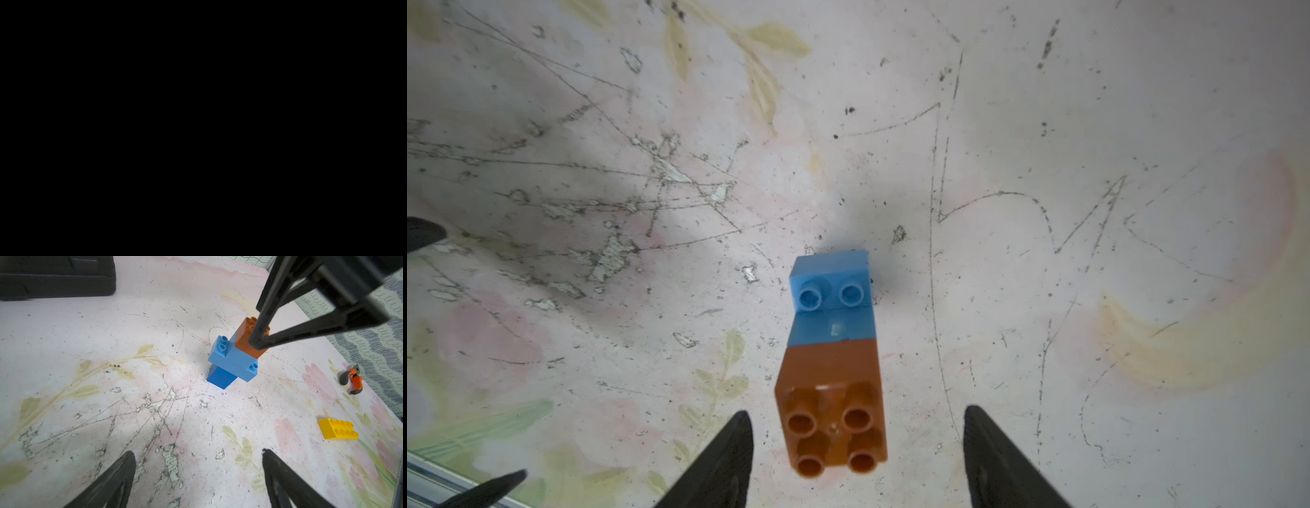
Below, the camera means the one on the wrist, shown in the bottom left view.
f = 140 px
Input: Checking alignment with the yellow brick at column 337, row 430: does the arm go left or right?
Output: Right.
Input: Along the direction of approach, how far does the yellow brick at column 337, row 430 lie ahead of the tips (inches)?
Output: About 4.7 inches.
